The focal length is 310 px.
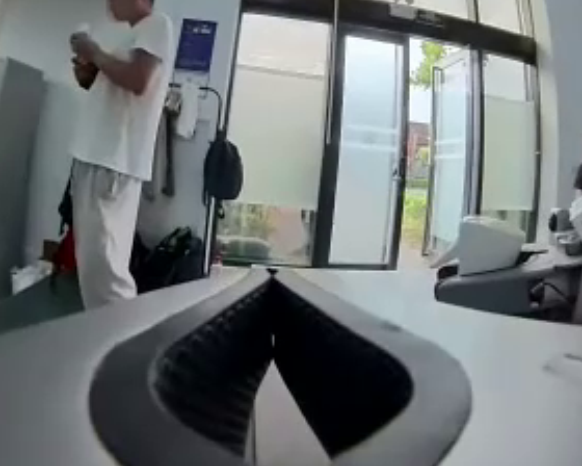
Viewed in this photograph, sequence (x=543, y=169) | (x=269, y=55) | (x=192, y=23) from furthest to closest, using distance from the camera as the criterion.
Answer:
(x=543, y=169) → (x=269, y=55) → (x=192, y=23)

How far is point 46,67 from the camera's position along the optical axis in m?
1.882

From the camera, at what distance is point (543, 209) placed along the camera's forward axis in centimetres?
301.4

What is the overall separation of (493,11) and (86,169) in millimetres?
4163

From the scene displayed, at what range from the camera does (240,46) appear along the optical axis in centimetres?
236.2

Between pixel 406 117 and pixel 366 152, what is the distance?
0.522 metres

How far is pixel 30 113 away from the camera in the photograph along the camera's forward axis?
6.011 ft

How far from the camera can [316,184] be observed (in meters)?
2.731

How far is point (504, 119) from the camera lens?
287.3cm

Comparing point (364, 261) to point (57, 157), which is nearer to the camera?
point (57, 157)

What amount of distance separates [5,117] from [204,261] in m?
1.743

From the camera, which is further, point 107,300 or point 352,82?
point 352,82

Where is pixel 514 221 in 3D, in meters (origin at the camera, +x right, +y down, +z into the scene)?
(2.414, 0.021, 3.142)

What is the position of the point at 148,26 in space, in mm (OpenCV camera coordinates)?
(-542, -739, 921)

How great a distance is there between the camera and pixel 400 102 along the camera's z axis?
2681mm

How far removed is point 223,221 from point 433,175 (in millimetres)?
2176

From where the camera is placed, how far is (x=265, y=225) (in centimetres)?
280.4

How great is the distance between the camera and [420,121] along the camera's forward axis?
2887 mm

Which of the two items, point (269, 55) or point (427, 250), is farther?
point (427, 250)

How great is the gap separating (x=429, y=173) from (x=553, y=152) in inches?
56.59

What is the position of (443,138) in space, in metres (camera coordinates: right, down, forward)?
(1.628, -0.908, 3.051)

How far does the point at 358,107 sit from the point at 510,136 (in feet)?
5.865

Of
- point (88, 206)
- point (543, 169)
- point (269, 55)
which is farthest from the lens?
point (543, 169)
